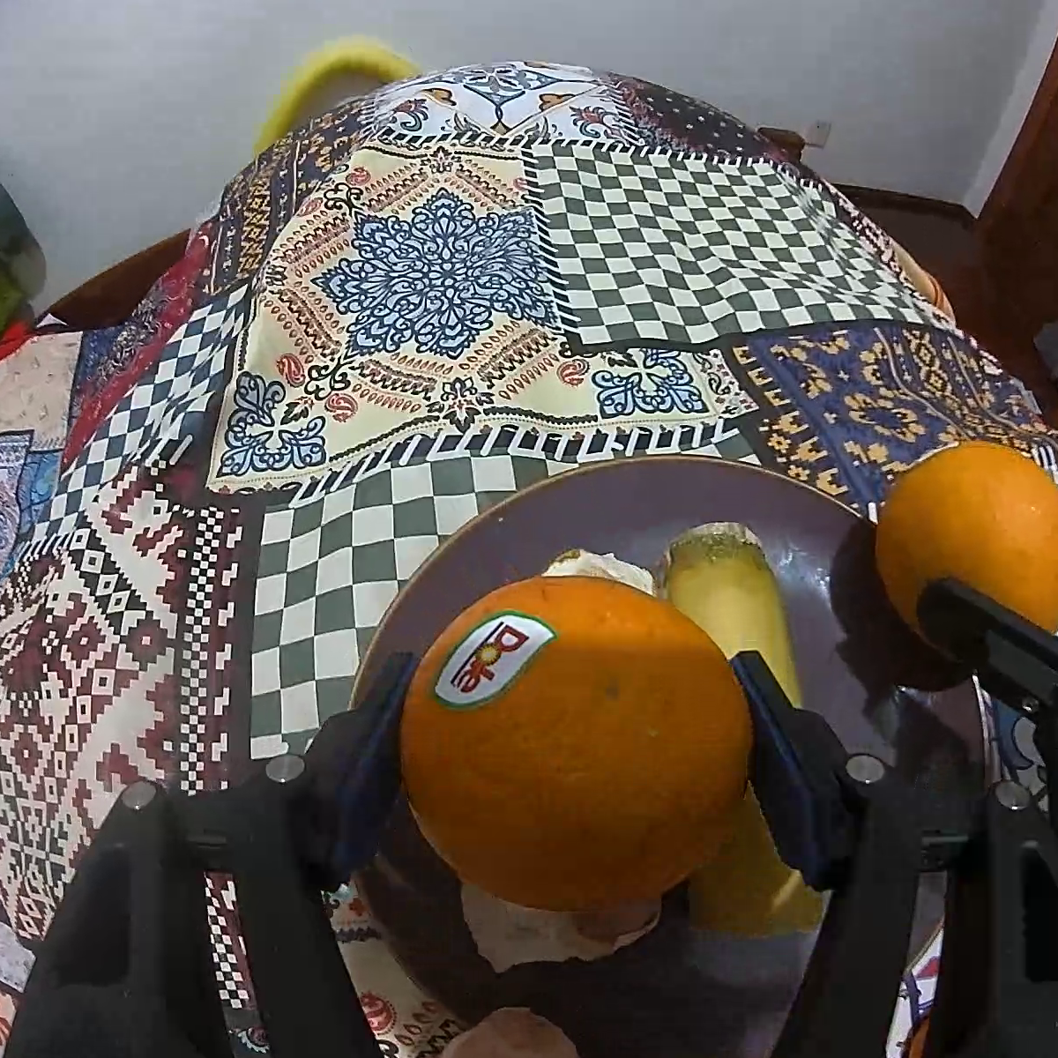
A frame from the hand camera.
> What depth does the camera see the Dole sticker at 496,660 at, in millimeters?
82 mm.
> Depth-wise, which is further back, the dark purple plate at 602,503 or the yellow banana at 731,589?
The dark purple plate.
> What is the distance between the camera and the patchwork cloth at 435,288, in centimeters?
24.6 cm.
